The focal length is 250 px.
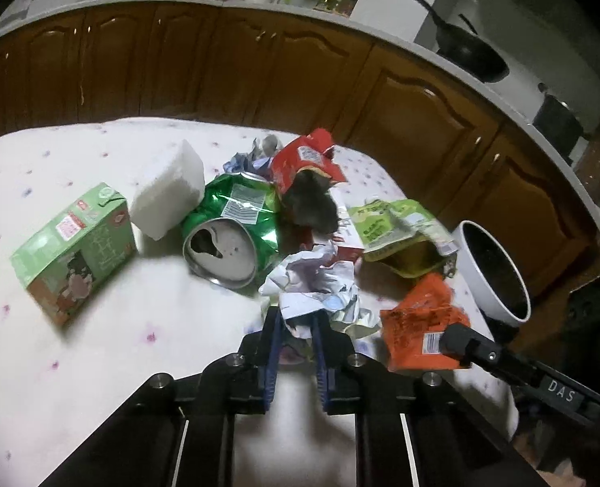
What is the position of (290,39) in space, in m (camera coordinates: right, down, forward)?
(-0.031, -0.791, 0.726)

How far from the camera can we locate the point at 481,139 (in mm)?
510

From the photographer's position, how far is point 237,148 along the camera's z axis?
28.9cm

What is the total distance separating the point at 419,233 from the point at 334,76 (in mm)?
771

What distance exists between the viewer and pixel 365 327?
0.131 metres

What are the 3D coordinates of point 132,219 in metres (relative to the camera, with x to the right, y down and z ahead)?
(-0.105, -0.016, 0.132)

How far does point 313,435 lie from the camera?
0.115m

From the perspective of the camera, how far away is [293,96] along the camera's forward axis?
2.776 ft

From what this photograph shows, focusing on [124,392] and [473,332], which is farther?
[473,332]

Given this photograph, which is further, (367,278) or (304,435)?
(367,278)

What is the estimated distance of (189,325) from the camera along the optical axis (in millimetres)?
137

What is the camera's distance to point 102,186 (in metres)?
0.122

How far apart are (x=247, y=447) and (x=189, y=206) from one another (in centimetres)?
14.6

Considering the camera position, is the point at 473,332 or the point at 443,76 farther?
the point at 443,76

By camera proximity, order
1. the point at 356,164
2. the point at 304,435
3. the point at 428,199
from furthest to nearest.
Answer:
the point at 428,199 → the point at 356,164 → the point at 304,435

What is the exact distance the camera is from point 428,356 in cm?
13.6

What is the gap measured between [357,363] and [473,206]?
73.9 cm

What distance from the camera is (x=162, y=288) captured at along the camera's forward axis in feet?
0.475

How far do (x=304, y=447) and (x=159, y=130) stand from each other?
35.9cm

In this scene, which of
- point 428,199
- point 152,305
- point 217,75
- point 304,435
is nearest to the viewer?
point 304,435

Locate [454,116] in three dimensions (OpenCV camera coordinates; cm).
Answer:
(43.4, -35.8, 53.4)

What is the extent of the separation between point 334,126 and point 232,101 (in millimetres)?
585

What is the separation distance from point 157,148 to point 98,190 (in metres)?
0.145
